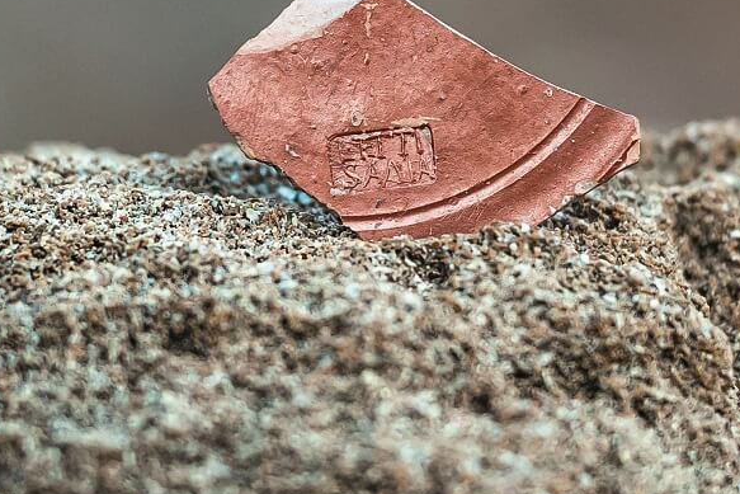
Input: What is the longest dimension of the pottery shard at (413, 117)? Round it. Tell me briefly.
Output: around 5 centimeters
Input: How far is the pottery shard at (413, 117) from me, looking through this camera? Round it. Tell me briefly.
Output: Roughly 31 centimeters from the viewpoint.
